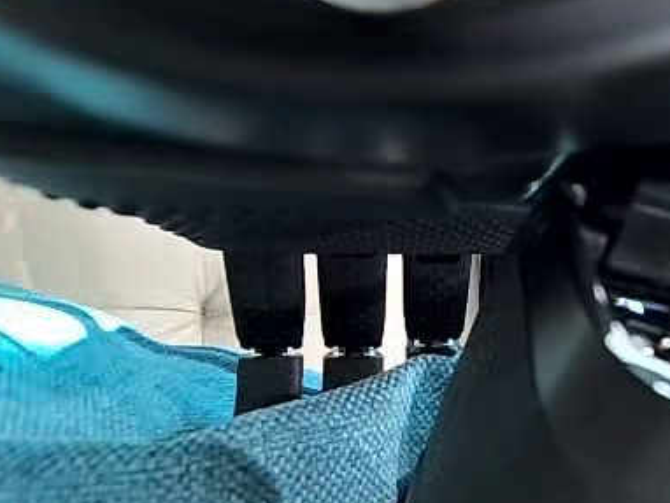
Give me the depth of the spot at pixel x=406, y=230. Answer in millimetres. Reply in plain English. I'd estimate 84 mm.
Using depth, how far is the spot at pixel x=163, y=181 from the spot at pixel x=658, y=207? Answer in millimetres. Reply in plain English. I get 59 mm.
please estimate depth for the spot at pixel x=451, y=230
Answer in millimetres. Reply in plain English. Around 81 mm.
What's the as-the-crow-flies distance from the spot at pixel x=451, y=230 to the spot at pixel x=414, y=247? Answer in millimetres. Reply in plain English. About 9 mm apart.
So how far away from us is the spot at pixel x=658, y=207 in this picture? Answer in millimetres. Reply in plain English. The spot at pixel x=658, y=207 sits about 59 mm away.
